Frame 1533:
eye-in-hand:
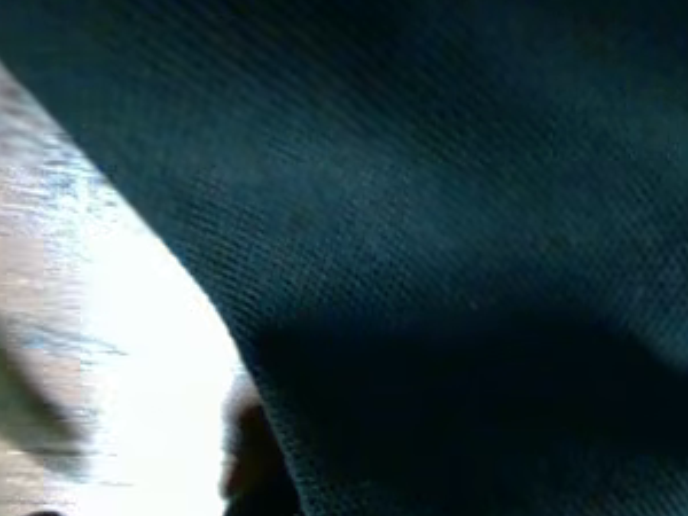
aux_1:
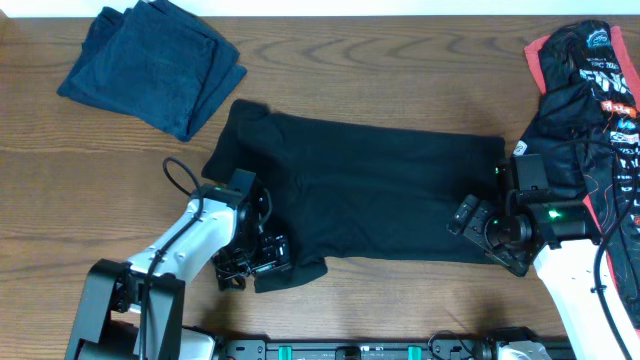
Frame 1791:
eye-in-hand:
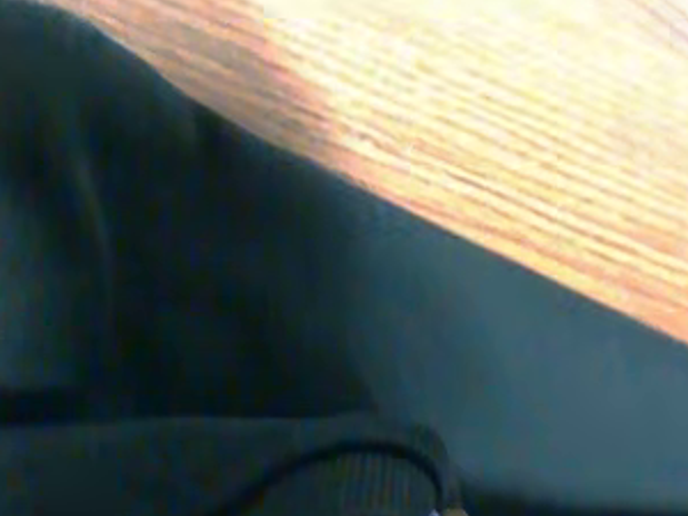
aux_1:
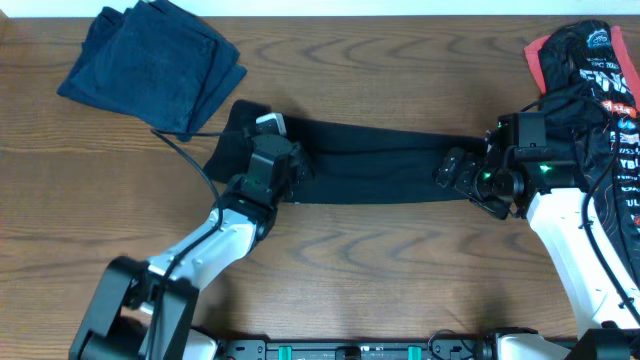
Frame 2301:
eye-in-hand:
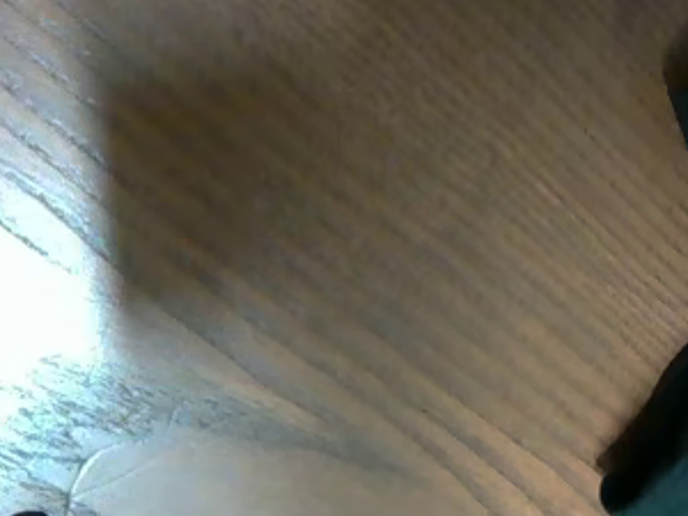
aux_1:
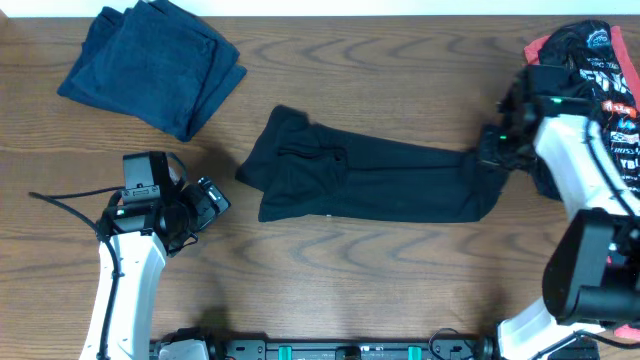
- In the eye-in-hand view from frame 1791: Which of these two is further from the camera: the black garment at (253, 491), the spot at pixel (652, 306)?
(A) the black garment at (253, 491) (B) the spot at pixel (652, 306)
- B
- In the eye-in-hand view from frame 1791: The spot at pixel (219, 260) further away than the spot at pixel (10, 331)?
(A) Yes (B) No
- A
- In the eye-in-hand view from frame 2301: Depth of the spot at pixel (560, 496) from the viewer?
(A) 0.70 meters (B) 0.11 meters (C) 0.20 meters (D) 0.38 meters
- C
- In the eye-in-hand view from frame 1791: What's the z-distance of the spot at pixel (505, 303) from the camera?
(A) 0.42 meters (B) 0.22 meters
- B
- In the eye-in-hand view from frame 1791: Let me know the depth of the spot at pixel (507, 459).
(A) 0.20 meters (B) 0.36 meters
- A
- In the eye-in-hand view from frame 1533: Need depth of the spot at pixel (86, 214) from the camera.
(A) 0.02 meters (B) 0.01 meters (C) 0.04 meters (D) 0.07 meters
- D
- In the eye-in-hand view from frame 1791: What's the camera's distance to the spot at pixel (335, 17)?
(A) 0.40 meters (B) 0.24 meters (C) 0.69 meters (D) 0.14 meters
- B
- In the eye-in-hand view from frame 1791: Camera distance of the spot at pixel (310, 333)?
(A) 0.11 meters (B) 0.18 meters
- B
